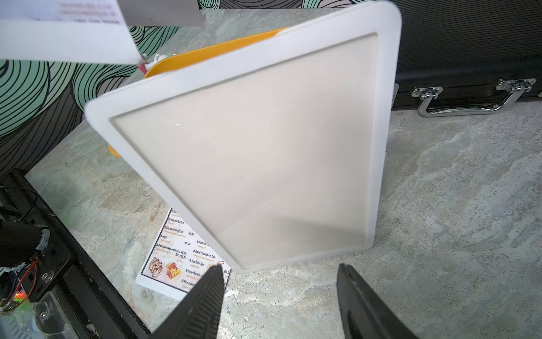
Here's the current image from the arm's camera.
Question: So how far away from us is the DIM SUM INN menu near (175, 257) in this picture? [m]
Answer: 0.271 m

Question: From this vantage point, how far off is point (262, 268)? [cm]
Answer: 23.1 cm

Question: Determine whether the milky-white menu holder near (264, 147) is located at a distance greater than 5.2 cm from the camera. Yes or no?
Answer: yes

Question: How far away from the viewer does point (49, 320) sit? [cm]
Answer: 26.6 cm

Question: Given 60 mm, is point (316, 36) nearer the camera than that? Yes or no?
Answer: no

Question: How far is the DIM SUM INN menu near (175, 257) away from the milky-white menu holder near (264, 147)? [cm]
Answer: 24.0 cm

